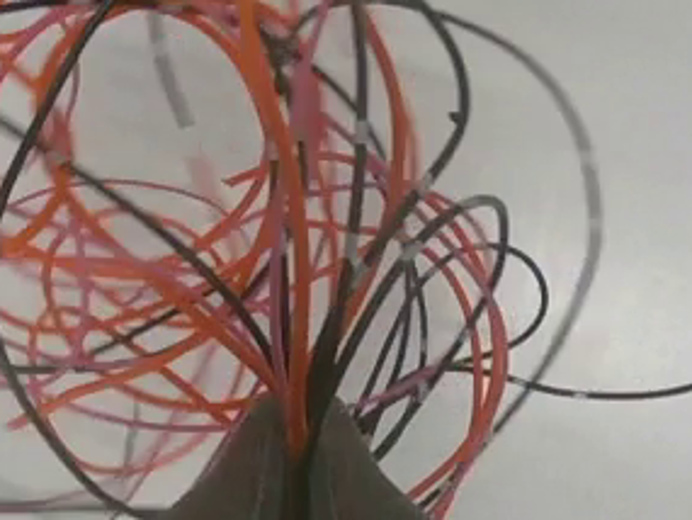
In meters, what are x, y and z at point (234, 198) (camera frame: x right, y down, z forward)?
(-0.033, -0.018, 0.276)

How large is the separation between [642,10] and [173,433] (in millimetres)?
183

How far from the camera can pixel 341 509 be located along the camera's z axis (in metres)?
0.10

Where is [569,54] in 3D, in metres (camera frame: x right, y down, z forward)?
(0.063, -0.059, 0.277)

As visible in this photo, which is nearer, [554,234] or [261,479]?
[261,479]

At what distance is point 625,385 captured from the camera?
278mm

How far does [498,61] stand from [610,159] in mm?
42

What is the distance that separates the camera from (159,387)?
0.28 m

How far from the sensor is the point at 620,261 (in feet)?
0.91

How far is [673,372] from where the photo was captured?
27.8 cm

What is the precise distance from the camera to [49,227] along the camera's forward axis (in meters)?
0.28

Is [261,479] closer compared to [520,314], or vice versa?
[261,479]

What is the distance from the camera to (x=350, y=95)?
0.905ft

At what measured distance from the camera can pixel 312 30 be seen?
0.28 m

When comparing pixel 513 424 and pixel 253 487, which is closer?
pixel 253 487

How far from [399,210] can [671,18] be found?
9.4cm

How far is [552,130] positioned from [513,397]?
7.8 cm

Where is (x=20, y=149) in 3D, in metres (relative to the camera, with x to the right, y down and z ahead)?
(-0.097, -0.033, 0.278)

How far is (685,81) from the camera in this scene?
0.28 meters

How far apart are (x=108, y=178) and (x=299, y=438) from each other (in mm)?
166

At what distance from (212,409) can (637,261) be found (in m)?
0.13
